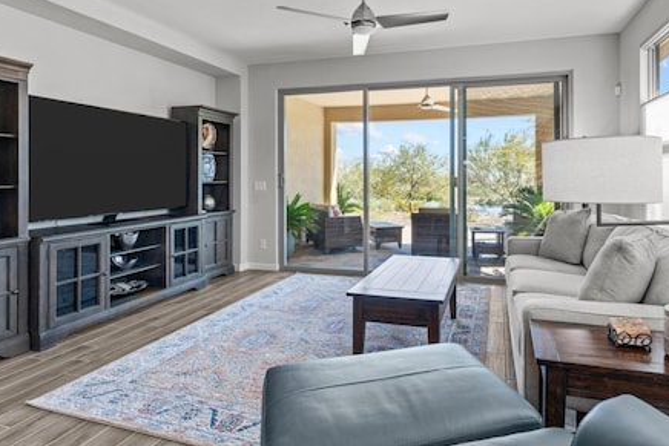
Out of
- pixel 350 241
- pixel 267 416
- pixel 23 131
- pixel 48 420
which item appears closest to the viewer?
pixel 267 416

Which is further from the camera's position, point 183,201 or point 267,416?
point 183,201

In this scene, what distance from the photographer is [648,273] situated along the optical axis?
6.38 ft

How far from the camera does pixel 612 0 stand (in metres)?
3.35

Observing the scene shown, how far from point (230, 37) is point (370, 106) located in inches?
67.8

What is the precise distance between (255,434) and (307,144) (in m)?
4.09

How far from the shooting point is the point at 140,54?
15.1 ft

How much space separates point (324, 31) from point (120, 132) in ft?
6.88

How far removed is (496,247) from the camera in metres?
4.96

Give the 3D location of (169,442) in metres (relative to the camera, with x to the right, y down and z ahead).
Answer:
(-0.71, 0.95, 2.15)

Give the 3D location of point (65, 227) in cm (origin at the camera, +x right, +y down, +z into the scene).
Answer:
(-211, 1, 382)

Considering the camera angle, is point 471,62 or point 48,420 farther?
point 471,62

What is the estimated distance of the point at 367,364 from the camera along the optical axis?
5.42ft

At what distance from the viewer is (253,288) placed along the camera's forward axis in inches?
190

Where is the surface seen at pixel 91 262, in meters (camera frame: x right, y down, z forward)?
(-1.85, 0.29, 3.71)

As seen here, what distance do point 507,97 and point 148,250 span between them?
13.2 feet

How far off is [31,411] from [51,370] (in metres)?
0.54

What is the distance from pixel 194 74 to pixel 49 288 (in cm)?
304

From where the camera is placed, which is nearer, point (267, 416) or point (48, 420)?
point (267, 416)

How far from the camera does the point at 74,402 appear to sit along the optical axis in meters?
2.52

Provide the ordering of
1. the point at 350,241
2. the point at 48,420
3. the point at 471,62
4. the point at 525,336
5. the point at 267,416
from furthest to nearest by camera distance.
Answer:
1. the point at 350,241
2. the point at 471,62
3. the point at 48,420
4. the point at 525,336
5. the point at 267,416

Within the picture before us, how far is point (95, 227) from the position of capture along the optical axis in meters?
3.83

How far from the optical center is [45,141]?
3498mm
